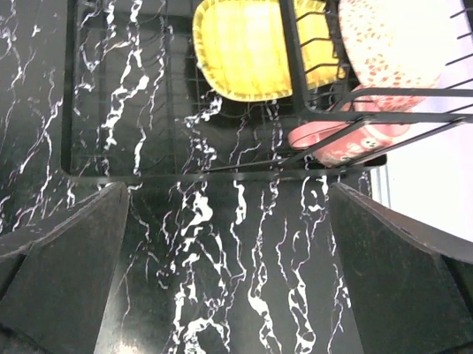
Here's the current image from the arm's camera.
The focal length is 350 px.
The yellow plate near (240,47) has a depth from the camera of 504 mm.
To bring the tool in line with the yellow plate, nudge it right.
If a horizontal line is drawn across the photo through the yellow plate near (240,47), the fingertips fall below it.
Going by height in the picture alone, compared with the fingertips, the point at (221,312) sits lower.
